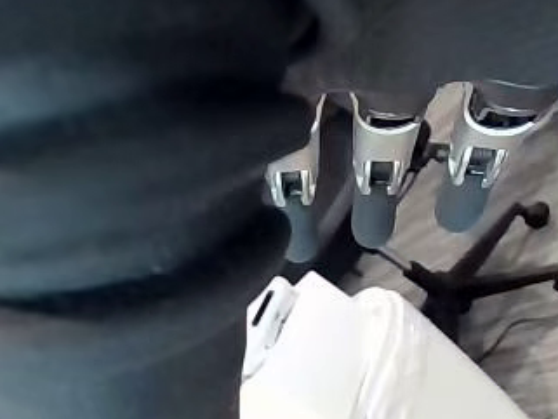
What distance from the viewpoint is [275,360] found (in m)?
0.662

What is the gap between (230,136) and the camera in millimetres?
54

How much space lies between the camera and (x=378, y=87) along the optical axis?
88mm

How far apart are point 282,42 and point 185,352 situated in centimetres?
3.6

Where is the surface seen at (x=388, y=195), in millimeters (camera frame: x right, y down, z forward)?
(36, -4, 171)

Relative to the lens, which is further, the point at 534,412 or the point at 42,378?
the point at 534,412

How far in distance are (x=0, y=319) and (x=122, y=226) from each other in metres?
0.016

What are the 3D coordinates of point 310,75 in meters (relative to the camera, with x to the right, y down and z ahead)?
(0.005, -0.018, 0.075)

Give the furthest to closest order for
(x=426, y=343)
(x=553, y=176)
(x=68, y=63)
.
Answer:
1. (x=553, y=176)
2. (x=426, y=343)
3. (x=68, y=63)

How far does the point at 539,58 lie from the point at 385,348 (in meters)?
0.700

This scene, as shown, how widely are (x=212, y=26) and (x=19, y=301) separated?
0.109ft

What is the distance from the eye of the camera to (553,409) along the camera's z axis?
2.806 ft

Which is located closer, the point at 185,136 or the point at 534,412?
the point at 185,136

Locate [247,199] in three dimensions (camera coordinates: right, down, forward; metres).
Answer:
(-0.004, -0.001, 0.063)

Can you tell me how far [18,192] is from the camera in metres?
0.048

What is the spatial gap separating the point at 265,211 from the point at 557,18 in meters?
0.048

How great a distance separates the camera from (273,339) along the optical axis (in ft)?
2.229

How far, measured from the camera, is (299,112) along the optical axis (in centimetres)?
6.6

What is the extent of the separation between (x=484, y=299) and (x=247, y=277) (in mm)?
1289

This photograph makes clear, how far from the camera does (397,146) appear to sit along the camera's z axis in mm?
151

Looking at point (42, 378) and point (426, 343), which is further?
point (426, 343)

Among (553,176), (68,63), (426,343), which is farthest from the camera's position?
(553,176)

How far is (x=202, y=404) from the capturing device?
62 mm
